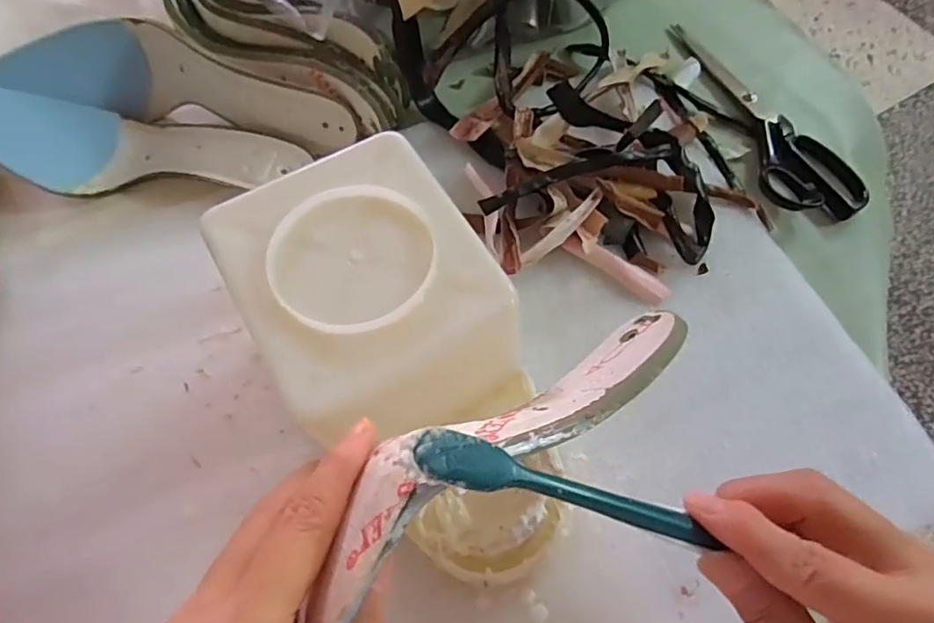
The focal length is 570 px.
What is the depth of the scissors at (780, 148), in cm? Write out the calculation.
Opposite edges: (667, 36), (869, 201)
Real span parallel to the image plane: about 20.0 cm
Span in the image = sqrt((869 - 667)^2 + (201 - 36)^2) = 261 px
Depth = focal length * real span / span in the image = 570 * 20.0 / 261 = 43.7 cm
